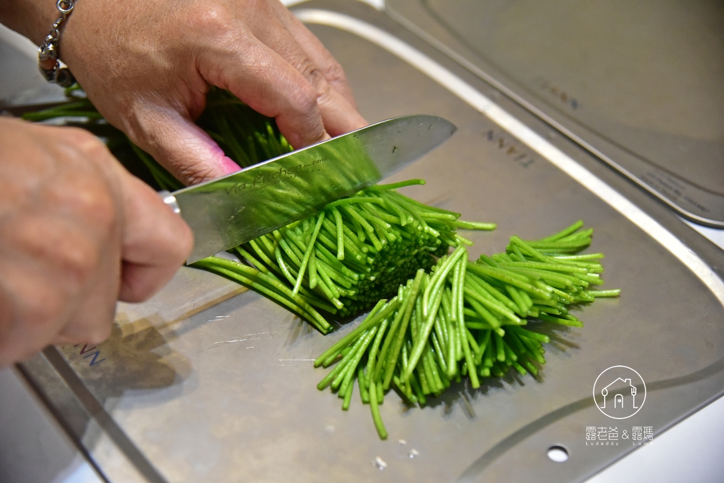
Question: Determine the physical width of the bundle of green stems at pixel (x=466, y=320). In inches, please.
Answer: Approximately 3 in

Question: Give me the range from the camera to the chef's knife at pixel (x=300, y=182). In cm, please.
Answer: Approximately 45 cm

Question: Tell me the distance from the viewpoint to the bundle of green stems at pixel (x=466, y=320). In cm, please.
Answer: Approximately 42 cm

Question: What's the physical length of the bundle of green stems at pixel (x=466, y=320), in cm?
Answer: Approximately 17 cm

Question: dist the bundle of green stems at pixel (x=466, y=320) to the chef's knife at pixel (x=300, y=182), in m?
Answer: Approximately 0.12 m

